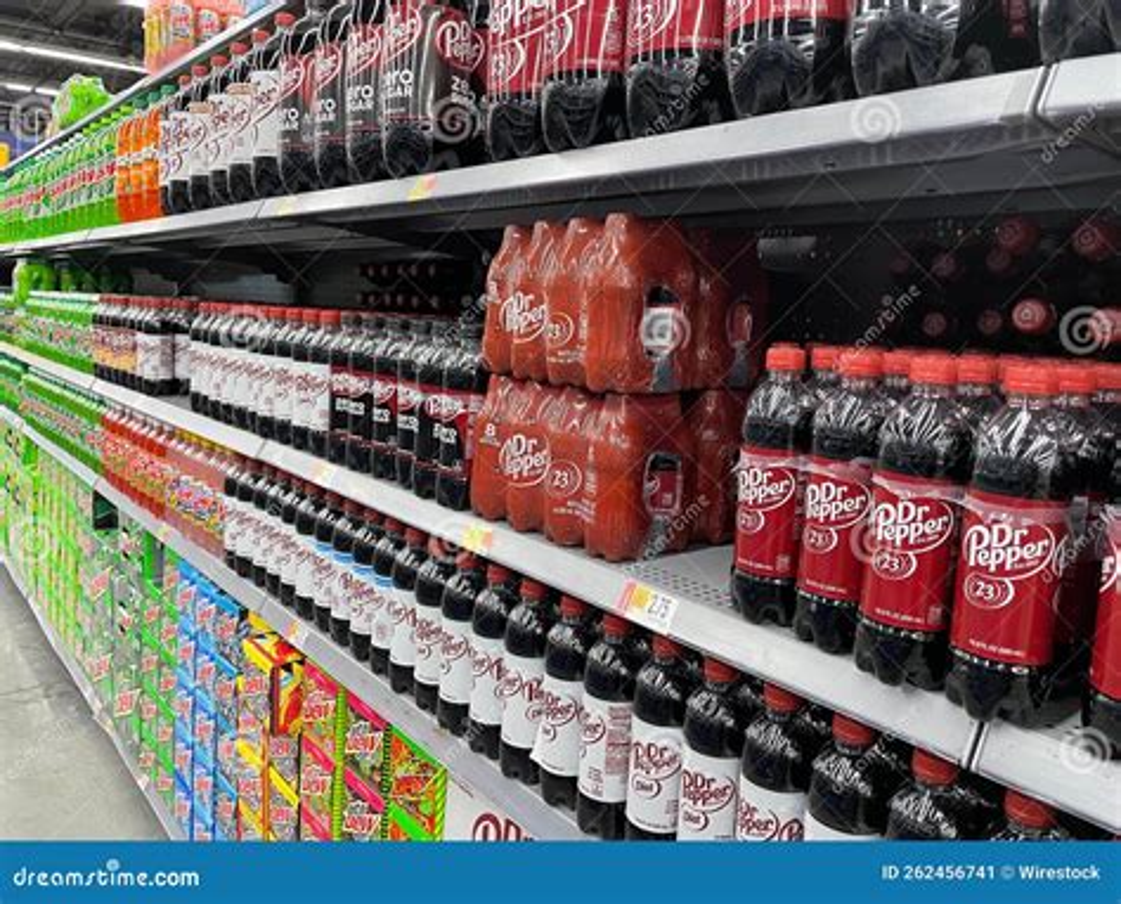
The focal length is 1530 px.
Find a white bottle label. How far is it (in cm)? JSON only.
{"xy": [653, 777], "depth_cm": 169.7}
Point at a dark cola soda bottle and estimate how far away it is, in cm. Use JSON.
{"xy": [1013, 557], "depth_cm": 131.6}
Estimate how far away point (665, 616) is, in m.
1.641
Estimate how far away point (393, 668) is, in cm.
223.5
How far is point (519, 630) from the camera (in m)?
1.930
